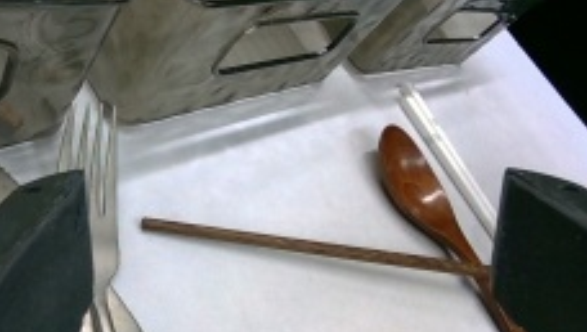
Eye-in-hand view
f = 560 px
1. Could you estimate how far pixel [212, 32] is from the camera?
I'd estimate 201 mm.
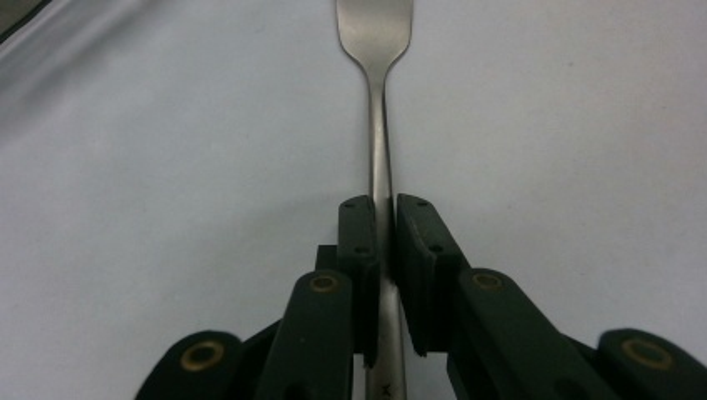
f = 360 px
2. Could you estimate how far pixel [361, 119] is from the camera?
I'd estimate 111 mm.
